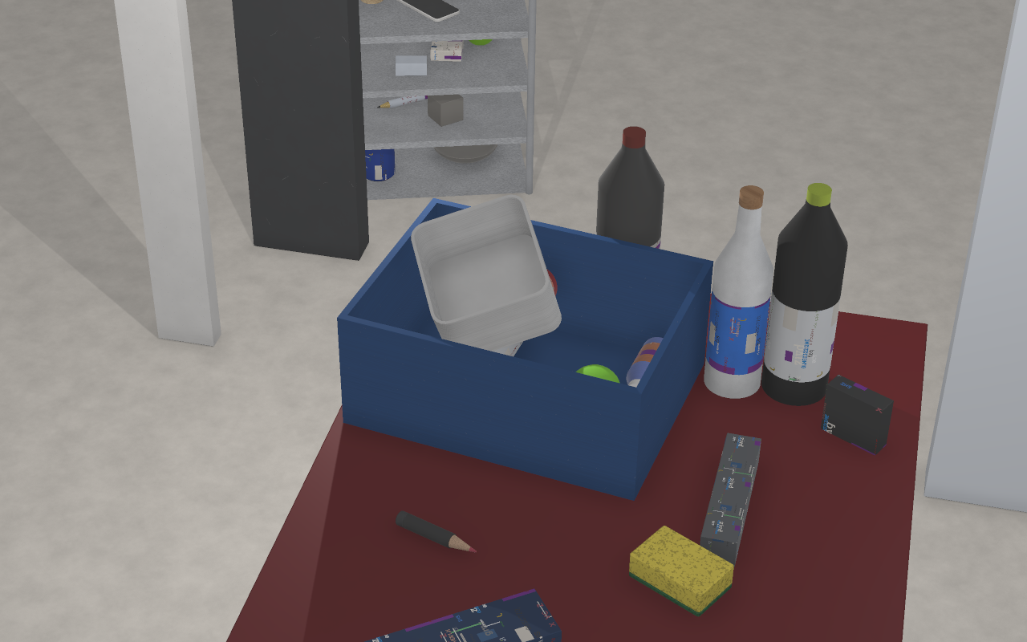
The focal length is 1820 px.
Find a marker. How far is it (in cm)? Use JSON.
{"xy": [431, 531], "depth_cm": 218.2}
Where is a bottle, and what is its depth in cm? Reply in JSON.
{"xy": [805, 302], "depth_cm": 231.0}
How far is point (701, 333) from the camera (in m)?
2.415
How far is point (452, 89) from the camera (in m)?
4.083
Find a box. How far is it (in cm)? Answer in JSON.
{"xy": [857, 414], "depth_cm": 231.5}
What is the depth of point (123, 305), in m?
3.889
